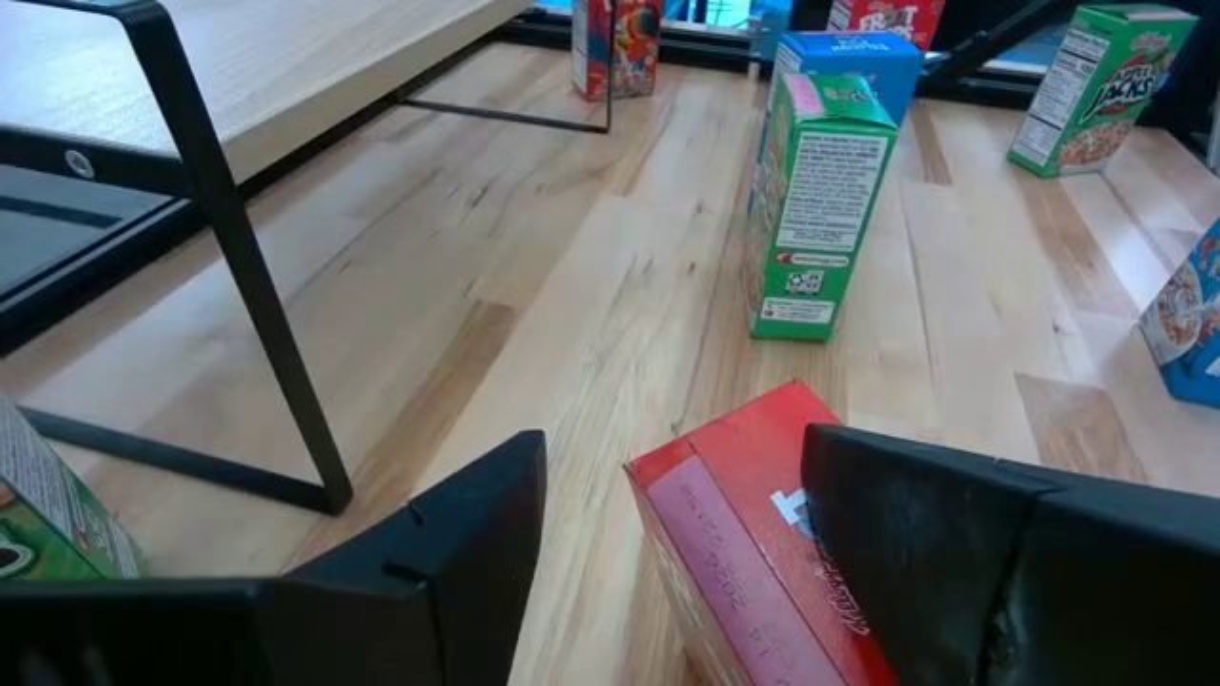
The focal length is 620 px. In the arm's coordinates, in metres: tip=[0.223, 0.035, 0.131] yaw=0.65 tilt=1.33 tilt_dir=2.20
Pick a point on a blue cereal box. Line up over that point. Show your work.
Blue cereal box: pixel (1179, 322)
Spot straight below the gripper: (671, 472)
Error right in the image ≈ 0.302 m
Error up in the image ≈ 0.202 m
Image right, in the arm's axes = (cos(yaw), sin(yaw)) = (cos(0.65), sin(0.65)) = (0.796, 0.605)
Image up, in the arm's axes = (-sin(yaw), cos(yaw)) = (-0.605, 0.796)
Move = error right × image right + error up × image up = 0.302 × (0.796, 0.605) + 0.202 × (-0.605, 0.796) = (0.118, 0.344) m
Goal = tip + move = (0.223, 0.035) + (0.118, 0.344) = (0.341, 0.379) m
Length of the move = √(0.118² + 0.344²) = 0.364 m
Lined up before the move (within 0.02 m)? 0.364 ≥ 0.02, so no
